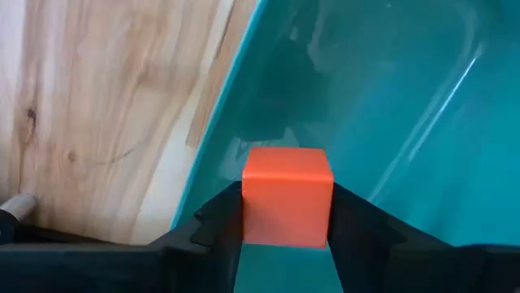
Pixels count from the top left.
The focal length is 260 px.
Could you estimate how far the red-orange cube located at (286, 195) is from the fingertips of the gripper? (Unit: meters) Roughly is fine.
Something like 0.02 m.

